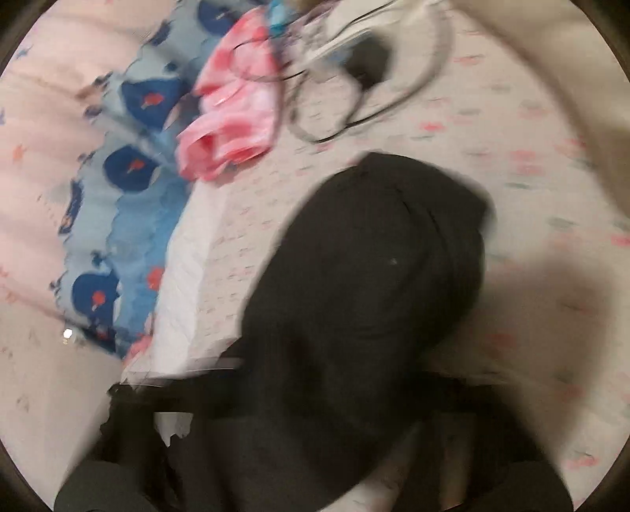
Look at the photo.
> closer one? pixel (x=133, y=201) / the pink cloth @ (x=232, y=117)
a: pixel (x=133, y=201) b: the pink cloth @ (x=232, y=117)
b
> How far from the pink cloth @ (x=232, y=117) is pixel (x=156, y=109)?
a: 8.7 in b: 14.6 in
b
> How far is pixel (x=238, y=134) from me, looking through this camera?
a: 15.2 in b: 8.8 in
a
> Which of these two is further from the camera: pixel (x=303, y=177), pixel (x=264, y=133)?
a: pixel (x=264, y=133) b: pixel (x=303, y=177)
a
> In this picture, how far from the camera is pixel (x=156, y=109)?
a: 123.1 in b: 35.8 in c: 19.3 in d: 66.3 in
c
